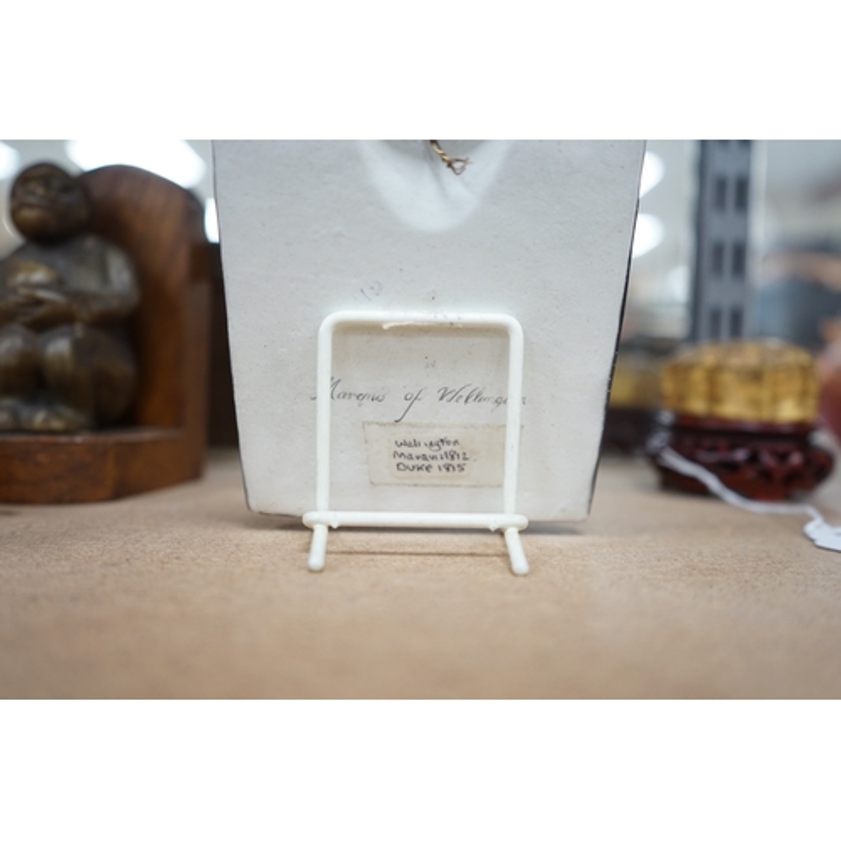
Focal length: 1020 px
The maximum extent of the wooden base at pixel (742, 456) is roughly 99 millimeters.
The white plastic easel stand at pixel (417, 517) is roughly 81 millimeters across.
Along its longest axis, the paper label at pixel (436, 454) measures 52 millimeters.
